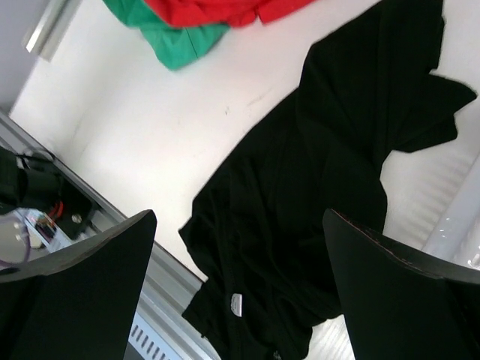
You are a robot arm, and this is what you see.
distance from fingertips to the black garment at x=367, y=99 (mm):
210
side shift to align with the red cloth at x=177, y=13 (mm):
left 82
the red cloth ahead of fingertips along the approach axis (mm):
332
